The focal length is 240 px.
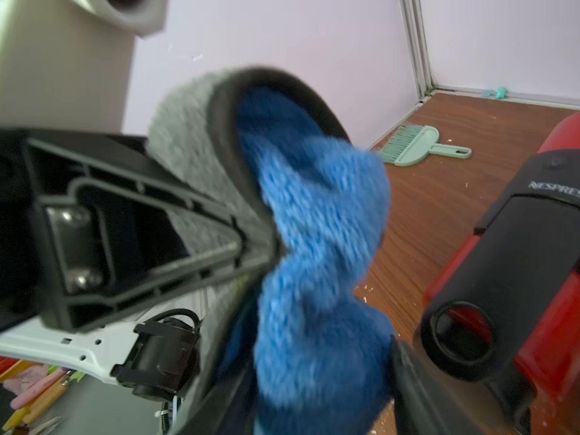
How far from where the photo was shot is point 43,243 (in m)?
0.091

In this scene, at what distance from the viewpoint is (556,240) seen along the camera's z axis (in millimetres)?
108

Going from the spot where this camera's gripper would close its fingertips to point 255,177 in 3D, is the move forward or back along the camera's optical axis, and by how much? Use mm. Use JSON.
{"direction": "back", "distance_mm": 19}

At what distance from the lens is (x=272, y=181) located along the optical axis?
73 millimetres

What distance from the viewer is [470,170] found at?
41.1 cm

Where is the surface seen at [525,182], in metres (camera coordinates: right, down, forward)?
(0.150, -0.021, 0.139)

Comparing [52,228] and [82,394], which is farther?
[82,394]

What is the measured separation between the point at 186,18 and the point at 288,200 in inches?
20.25

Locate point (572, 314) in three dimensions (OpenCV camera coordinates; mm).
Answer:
(140, 45, 105)

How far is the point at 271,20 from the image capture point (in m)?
0.479

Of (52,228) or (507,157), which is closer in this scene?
(52,228)

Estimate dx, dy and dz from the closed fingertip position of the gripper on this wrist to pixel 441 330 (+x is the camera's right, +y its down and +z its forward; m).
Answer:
(0.066, 0.003, 0.022)

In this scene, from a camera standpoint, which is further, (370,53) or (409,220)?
(370,53)

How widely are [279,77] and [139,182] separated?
5.7 centimetres

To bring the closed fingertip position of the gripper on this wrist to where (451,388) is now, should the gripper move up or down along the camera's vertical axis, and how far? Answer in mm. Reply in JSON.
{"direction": "down", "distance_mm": 32}

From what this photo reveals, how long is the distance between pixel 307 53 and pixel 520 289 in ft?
1.835

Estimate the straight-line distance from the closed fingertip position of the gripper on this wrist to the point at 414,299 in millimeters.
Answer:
293

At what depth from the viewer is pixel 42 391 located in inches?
25.94

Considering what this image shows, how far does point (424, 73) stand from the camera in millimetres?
624

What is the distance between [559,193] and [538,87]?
20.28 inches

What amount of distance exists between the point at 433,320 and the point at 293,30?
558 millimetres

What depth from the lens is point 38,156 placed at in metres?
0.084

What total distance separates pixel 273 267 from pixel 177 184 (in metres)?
0.042

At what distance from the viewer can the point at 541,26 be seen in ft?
1.224

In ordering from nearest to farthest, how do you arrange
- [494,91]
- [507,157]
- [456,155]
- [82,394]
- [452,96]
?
[507,157]
[456,155]
[494,91]
[452,96]
[82,394]

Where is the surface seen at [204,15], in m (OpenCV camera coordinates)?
(-0.145, -0.329, 0.445)

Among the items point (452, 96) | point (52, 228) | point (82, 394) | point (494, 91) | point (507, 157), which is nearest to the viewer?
point (52, 228)
